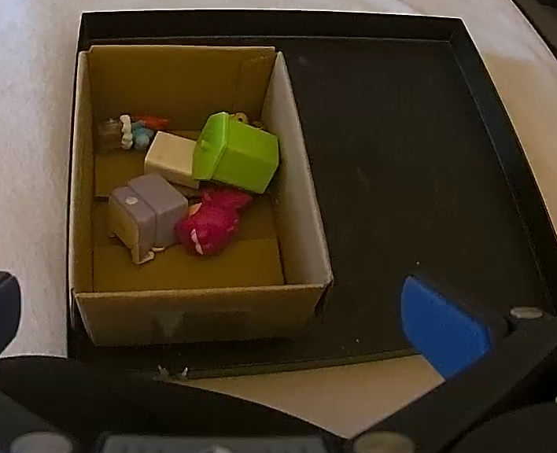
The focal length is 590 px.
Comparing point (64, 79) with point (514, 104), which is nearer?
point (64, 79)

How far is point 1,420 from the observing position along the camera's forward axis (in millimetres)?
65

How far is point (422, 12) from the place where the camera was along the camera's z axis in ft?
2.164

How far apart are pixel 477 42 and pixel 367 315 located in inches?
15.22

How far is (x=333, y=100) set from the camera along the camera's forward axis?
54.5 cm

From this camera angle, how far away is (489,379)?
0.263 feet

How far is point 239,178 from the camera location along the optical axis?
0.416m

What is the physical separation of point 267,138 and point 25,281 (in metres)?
0.206

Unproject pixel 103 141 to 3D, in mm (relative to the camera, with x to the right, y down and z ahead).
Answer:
(-138, -65, 443)

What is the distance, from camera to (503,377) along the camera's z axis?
0.264 feet

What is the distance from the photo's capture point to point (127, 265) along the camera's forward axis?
0.410 m

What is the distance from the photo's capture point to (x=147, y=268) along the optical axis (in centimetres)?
41.2

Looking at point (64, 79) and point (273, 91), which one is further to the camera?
point (64, 79)

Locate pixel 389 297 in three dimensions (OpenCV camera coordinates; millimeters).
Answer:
(87, 57, 452)

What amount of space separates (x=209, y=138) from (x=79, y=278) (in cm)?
14.7

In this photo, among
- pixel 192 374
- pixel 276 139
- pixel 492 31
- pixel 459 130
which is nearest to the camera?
pixel 192 374

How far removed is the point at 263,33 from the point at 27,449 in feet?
1.799

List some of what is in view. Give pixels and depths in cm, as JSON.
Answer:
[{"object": "grey-lilac block", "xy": [147, 213], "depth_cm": 38.9}, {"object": "magenta toy", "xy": [214, 229], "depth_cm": 40.5}, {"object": "cream block", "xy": [171, 158], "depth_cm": 44.0}, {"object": "brown cardboard box", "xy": [201, 306], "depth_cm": 33.1}, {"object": "lime-green block", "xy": [240, 152], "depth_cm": 40.4}, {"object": "matte black tray", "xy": [409, 164], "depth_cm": 52.3}]
